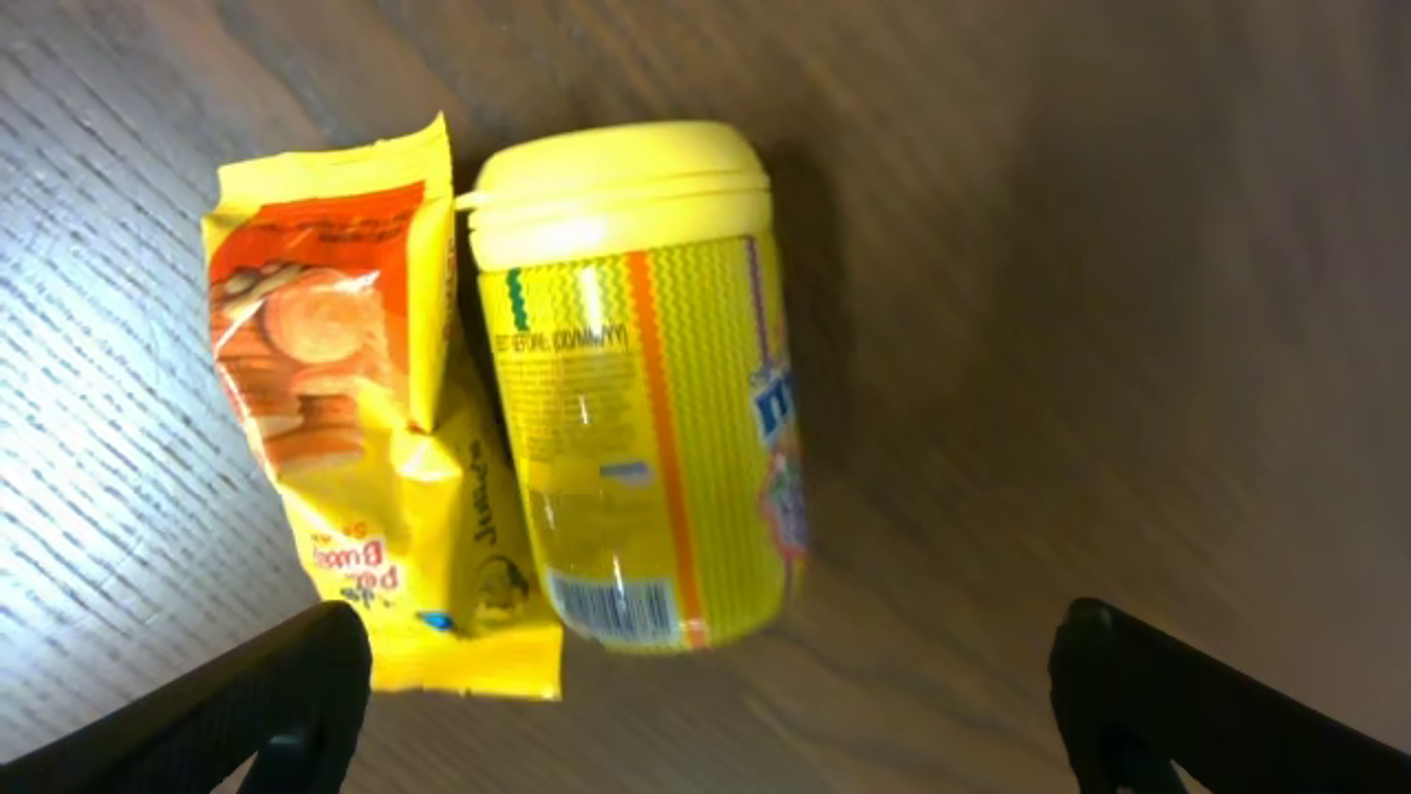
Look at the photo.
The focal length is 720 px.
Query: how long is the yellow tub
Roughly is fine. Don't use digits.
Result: nine centimetres
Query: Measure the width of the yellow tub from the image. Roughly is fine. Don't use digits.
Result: five centimetres
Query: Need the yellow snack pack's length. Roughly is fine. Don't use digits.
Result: eleven centimetres
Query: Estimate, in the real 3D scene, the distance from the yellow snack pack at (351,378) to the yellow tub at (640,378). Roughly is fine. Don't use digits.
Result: six centimetres
